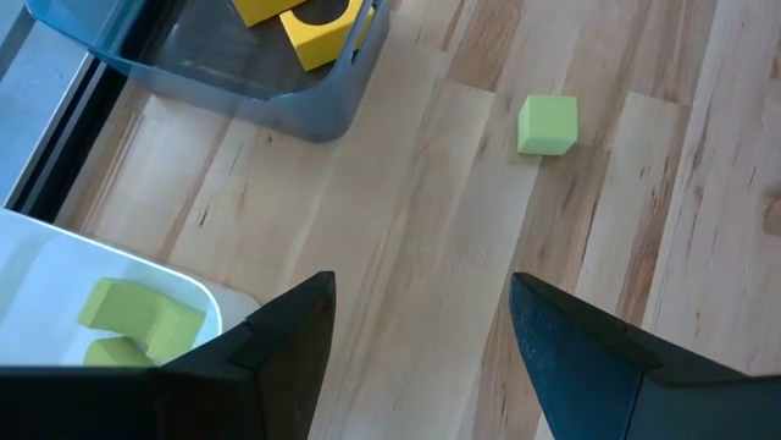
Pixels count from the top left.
Sideways bump of the light green cube at column 549, row 111 with the gripper: leading edge is left or right, camera view? Right
A sideways reach starts at the light green cube at column 549, row 111 and ends at the light green block at column 131, row 311. Which image direction is that, right or left? Left
If you extend the line from the yellow arch-shaped block at column 319, row 40 through the light green block at column 131, row 311 beyond the light green block at column 131, row 311, does it keep heading left or right horizontally? Left
Turn the image a quarter turn counterclockwise. Which of the yellow arch-shaped block at column 319, row 40 or the light green cube at column 549, row 111 would then be further right? The light green cube
